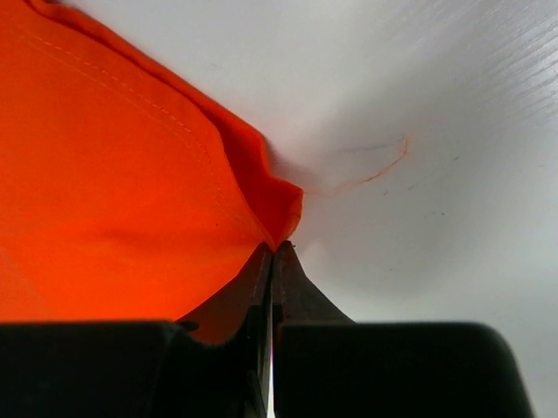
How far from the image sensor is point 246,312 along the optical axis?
85 millimetres

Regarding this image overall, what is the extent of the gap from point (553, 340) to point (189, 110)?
20.2 cm

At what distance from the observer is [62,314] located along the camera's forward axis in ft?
0.936

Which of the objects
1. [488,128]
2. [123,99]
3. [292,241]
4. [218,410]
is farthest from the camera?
[292,241]

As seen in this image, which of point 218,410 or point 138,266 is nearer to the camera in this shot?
point 218,410

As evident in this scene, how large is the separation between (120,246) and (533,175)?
0.200 meters

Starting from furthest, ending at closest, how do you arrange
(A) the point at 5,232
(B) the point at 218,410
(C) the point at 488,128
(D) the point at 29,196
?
1. (A) the point at 5,232
2. (D) the point at 29,196
3. (C) the point at 488,128
4. (B) the point at 218,410

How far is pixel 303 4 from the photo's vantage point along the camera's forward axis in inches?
5.13

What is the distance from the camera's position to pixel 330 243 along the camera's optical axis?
19.0 centimetres

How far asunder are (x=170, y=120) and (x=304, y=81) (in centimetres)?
6.2

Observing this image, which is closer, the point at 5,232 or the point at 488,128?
the point at 488,128

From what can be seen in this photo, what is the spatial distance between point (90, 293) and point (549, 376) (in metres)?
0.271

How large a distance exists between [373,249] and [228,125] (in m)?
0.087

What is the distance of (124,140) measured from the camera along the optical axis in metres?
0.182

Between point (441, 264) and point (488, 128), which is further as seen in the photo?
point (441, 264)

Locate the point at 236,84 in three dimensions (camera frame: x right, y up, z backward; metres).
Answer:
(-0.016, 0.049, -0.154)

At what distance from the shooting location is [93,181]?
20.0 cm

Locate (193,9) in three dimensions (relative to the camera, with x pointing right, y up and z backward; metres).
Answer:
(-0.031, 0.071, -0.141)

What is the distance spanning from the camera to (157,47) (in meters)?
0.153

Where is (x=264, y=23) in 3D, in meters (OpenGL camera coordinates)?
(-0.005, 0.065, -0.137)

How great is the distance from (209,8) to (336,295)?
14.8 cm

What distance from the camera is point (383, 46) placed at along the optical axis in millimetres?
131

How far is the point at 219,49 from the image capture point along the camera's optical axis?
0.147m
